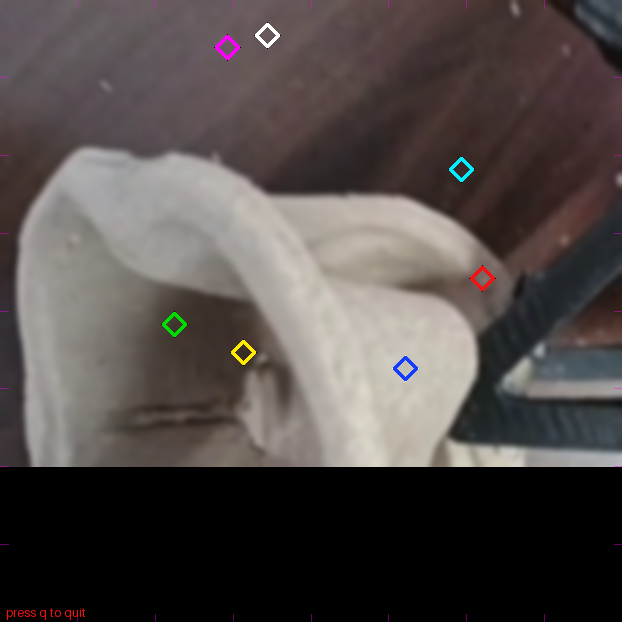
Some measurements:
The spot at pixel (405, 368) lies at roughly 9.0 cm from the camera.
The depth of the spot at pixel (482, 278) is 16.2 cm.
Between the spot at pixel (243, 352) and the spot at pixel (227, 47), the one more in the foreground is the spot at pixel (243, 352).
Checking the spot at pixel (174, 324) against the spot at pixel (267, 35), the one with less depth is the spot at pixel (174, 324).
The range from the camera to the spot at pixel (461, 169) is 28.3 cm.
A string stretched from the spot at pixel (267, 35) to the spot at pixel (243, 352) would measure 18.0 cm.
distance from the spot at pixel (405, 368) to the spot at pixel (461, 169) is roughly 20.1 cm
